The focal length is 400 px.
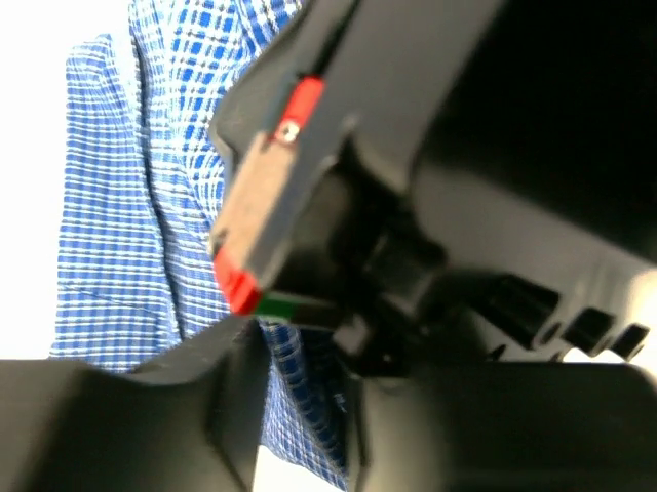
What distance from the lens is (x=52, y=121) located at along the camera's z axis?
27.7 centimetres

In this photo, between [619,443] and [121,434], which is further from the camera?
[121,434]

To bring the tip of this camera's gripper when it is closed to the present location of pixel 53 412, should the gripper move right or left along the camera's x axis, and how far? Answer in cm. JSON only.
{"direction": "left", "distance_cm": 2.3}

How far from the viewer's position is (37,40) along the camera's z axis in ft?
0.908

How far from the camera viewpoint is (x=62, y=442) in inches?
1.67

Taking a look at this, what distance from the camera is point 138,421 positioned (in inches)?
2.12

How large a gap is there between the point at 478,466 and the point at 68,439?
0.145ft

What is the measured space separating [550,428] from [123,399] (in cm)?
4.6

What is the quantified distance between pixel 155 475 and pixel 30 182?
289 mm

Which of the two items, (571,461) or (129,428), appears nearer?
(571,461)

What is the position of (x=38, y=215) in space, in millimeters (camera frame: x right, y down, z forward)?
(-196, -24, 276)

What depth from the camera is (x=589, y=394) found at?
0.033 m

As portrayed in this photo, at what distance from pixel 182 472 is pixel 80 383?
3.9 centimetres

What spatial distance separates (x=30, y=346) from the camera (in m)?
0.276

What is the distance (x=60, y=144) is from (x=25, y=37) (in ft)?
0.255

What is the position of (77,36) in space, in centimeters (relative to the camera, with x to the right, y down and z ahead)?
(-16.9, -14.8, 27.6)

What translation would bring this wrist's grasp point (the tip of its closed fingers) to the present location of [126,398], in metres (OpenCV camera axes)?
(-0.019, 0.002, -0.100)

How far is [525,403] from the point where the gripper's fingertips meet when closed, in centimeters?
11.9

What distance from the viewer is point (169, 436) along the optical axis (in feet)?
0.209

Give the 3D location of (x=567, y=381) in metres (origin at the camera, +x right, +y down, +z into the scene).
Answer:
(0.021, 0.011, 0.034)

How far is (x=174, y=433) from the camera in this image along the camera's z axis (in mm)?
65

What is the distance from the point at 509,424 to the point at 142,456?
0.165 feet

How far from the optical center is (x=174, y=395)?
0.212 feet
